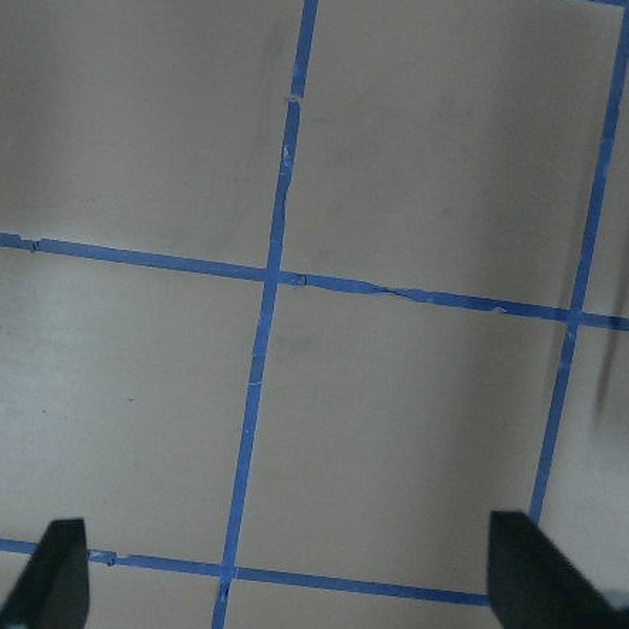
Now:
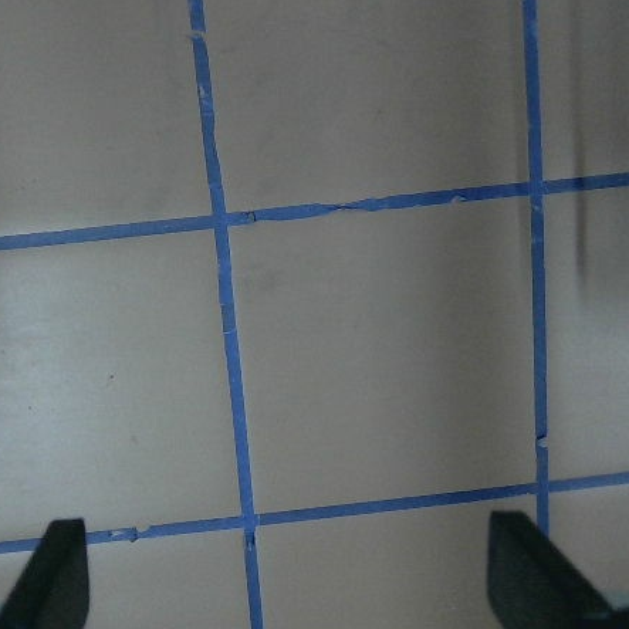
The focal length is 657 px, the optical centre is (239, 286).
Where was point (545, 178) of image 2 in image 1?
[585, 309]
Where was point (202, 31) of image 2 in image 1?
[299, 97]
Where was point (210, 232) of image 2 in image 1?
[260, 284]
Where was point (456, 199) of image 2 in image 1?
[498, 309]
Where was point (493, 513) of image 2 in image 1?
[462, 618]
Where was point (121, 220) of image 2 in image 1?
[179, 253]
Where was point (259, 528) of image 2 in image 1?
[234, 581]
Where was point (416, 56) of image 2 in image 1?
[492, 168]
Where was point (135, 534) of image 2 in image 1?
[114, 559]
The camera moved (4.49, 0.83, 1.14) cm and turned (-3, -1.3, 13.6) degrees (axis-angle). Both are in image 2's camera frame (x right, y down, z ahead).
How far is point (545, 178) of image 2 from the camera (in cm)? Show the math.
In image 1: (585, 309)
Lens distortion: small
With the camera's turn undone = (585, 309) rotated by (3, 1.3, -13.6) degrees = (597, 190)
Disparity in x = 597 - 545 = 52 px
Pixels from centre = 597 - 239 = 358 px
Depth = (focal length × move right - pixels from centre × move ahead) / disparity = (657 × 4.49 - 358 × 1.14) / 52 = (2949.93 - 408.12) / 52 = 2541.81 / 52 = 48.9 cm
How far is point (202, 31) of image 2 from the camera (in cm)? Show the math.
In image 1: (299, 97)
Lens distortion: small
With the camera's turn undone = (299, 97) rotated by (3, 1.3, -13.6) degrees = (264, 48)
Disparity in x = 264 - 202 = 62 px
Pixels from centre = 264 - 239 = 25 px
Depth = (focal length × move right - pixels from centre × move ahead) / disparity = (657 × 4.49 - 25 × 1.14) / 62 = (2949.93 - 28.5) / 62 = 2921.43 / 62 = 47.1 cm
